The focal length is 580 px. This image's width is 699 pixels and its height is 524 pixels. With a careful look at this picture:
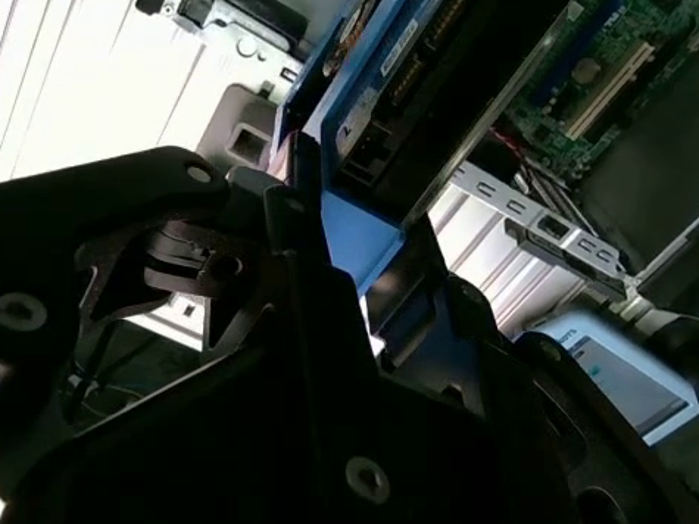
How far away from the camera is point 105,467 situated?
0.201ft

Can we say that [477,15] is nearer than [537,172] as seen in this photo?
Yes

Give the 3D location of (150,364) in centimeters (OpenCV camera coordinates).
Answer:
(-59.9, 30.8, 172.9)

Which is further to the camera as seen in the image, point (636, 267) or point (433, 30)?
point (636, 267)

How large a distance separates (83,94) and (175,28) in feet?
0.327

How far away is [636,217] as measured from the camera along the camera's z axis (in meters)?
0.438

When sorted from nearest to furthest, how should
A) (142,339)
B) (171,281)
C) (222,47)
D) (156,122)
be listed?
(171,281) → (222,47) → (156,122) → (142,339)

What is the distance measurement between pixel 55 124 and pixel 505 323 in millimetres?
472

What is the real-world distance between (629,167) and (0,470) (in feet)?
1.604

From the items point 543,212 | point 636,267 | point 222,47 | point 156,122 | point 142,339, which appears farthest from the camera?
point 142,339

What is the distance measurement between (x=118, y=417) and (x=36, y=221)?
0.101ft

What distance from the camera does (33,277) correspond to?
71 millimetres

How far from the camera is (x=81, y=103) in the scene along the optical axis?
1.530 ft

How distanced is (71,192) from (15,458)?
0.134ft

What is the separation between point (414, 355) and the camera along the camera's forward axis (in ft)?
0.412

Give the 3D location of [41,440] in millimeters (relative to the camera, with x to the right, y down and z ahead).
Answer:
(-35, 21, 65)

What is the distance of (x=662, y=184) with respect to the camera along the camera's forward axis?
427 mm

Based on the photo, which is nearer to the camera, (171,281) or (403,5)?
(171,281)

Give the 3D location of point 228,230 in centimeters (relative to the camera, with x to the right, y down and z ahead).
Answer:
(-2.3, -0.6, 10.8)

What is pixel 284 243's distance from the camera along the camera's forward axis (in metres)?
0.103

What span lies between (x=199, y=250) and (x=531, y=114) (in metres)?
0.421

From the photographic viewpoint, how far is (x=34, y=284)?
0.229 feet

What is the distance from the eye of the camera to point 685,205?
383 mm
